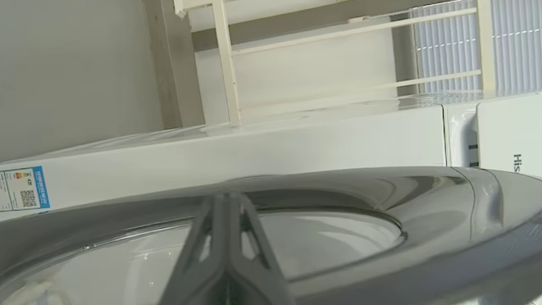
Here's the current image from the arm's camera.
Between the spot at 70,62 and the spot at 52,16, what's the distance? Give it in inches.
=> 3.8 inches
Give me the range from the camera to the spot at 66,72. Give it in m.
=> 0.789 metres
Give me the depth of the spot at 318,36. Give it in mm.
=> 1259 millimetres
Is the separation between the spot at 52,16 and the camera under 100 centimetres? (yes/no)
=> Yes
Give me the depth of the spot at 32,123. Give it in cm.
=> 69.4 centimetres
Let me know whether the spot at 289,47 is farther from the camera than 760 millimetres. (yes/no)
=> Yes
